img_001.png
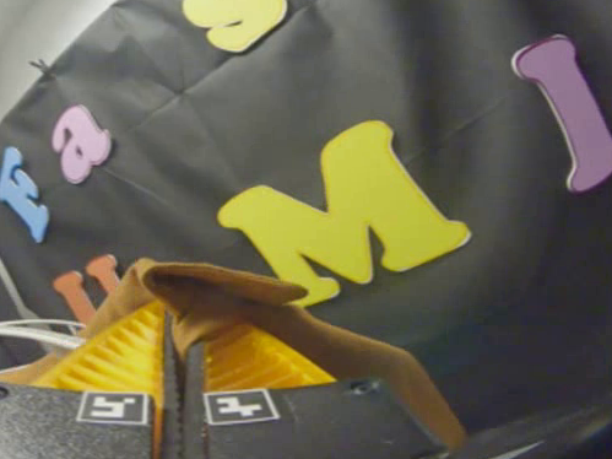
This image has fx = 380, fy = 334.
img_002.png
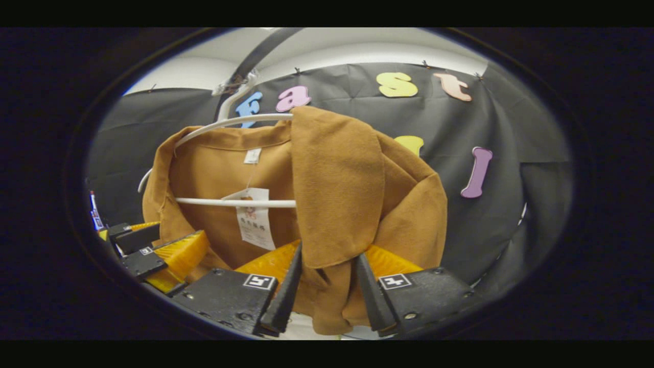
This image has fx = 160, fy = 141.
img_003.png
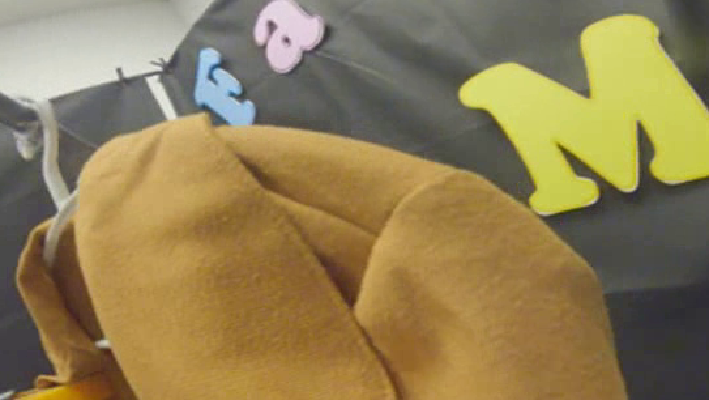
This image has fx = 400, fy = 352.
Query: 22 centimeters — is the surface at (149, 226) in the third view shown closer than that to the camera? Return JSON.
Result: {"value": true}
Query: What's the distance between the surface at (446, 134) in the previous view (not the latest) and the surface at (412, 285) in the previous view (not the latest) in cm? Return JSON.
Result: {"value_cm": 74.9}
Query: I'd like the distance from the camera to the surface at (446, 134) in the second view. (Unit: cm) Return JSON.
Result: {"value_cm": 47.2}
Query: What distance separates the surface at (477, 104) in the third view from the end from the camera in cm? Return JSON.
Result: {"value_cm": 52.0}
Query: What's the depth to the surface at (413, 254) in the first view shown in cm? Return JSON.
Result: {"value_cm": 63.2}
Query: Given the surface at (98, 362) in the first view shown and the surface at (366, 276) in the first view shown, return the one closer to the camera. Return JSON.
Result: {"value": "surface at (98, 362) in the first view shown"}
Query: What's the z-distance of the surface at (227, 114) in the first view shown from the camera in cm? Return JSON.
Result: {"value_cm": 65.9}
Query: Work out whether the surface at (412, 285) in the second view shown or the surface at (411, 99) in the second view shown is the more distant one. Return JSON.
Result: {"value": "surface at (411, 99) in the second view shown"}
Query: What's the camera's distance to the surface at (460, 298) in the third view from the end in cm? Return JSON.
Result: {"value_cm": 61.4}
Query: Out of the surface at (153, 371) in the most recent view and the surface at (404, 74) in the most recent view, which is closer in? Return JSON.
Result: {"value": "surface at (153, 371) in the most recent view"}
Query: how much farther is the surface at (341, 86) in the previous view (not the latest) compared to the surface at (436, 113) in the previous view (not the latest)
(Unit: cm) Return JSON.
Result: {"value_cm": 11.8}
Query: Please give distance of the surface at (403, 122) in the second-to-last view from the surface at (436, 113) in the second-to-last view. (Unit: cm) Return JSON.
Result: {"value_cm": 20.3}
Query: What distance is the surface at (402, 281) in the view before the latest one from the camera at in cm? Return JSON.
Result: {"value_cm": 6.4}
